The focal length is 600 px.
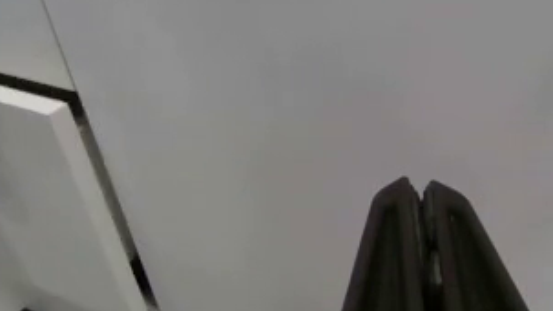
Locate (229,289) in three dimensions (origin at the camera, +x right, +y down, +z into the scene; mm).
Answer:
(-35, 105, 466)

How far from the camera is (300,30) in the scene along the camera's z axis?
30.3 centimetres

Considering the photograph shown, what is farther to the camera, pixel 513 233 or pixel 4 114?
pixel 4 114

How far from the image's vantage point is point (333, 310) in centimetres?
42.0

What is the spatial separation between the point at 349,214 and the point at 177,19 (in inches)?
5.68

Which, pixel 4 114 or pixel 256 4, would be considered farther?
pixel 4 114

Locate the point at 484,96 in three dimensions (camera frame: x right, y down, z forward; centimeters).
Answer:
(9.3, -2.7, 25.9)

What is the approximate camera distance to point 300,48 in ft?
1.014

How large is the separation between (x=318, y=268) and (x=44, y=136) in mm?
209

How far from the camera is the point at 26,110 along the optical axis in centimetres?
43.5

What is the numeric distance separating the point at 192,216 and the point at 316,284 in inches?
3.99

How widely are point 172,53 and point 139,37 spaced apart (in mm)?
22

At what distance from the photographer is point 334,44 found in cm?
29.6

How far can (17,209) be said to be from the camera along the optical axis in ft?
1.803

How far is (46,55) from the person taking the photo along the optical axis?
0.423 metres

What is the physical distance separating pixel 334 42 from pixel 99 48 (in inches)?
6.44

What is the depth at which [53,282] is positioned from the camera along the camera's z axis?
0.609 m

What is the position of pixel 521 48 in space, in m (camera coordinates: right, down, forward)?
(0.101, -0.044, 0.237)

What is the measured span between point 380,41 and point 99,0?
0.569 ft

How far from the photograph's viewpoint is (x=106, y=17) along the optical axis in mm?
372
